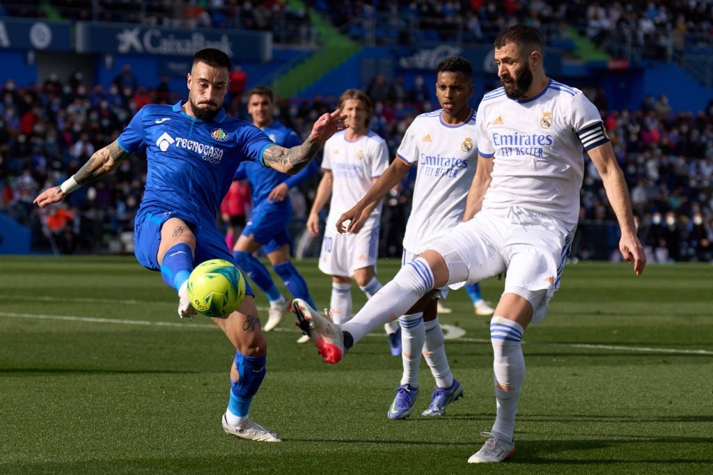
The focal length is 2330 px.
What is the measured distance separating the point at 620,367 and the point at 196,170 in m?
7.28

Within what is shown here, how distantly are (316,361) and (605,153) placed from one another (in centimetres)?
811

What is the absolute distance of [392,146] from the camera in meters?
68.4

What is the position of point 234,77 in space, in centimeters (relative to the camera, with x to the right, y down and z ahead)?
(-373, -488, 7112)

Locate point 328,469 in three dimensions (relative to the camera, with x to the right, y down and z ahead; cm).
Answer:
(-13, 111, 1109)

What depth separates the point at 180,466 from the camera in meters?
11.1

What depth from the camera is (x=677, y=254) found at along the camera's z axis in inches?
2771

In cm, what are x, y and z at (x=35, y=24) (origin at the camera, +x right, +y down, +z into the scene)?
(-1012, -672, 7350)

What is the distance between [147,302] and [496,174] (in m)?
19.7

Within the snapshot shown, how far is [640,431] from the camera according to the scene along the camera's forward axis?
1353 centimetres

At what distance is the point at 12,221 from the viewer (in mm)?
58500

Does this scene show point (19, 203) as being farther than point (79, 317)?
Yes

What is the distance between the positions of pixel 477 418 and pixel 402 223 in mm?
47339

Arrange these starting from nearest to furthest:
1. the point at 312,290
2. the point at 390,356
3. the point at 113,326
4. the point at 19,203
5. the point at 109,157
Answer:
the point at 109,157 < the point at 390,356 < the point at 113,326 < the point at 312,290 < the point at 19,203

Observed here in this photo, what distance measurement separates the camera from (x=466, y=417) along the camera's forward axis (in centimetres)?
1455

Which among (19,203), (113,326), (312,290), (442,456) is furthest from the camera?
(19,203)

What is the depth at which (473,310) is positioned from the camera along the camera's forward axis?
31766 mm

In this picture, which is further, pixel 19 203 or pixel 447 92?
pixel 19 203

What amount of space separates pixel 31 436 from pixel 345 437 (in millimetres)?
1737

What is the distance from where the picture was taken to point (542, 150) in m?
12.5

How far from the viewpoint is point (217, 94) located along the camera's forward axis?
13461mm

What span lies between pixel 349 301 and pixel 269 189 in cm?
206
